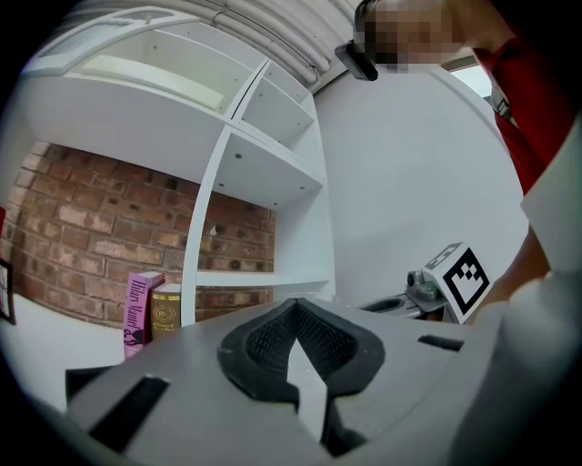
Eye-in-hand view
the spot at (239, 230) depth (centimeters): 50.1
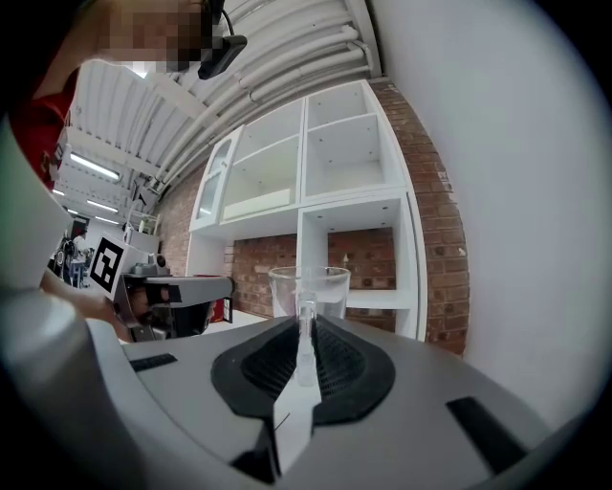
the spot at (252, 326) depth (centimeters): 8.3
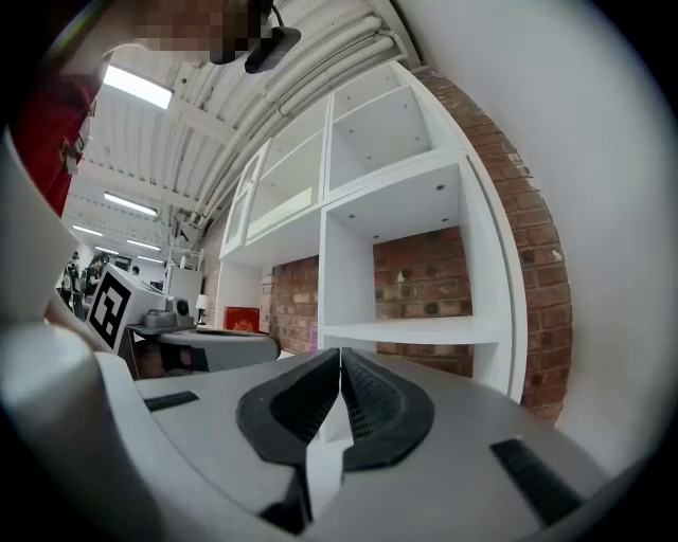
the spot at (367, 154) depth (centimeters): 51.3
